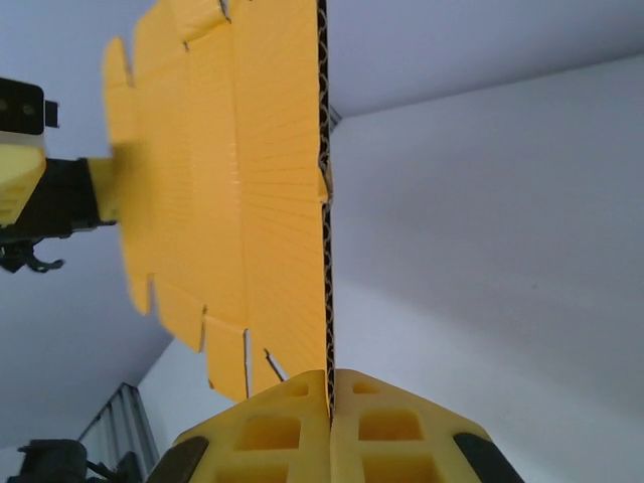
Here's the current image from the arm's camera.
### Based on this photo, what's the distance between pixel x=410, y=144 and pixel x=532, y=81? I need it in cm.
18.7 cm

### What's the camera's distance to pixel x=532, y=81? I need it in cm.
51.7 cm

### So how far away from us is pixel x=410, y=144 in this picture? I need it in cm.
62.5 cm

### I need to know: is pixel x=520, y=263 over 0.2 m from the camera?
yes

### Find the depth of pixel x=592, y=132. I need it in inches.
15.7 in

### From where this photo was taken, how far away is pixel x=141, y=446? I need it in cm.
63.7 cm

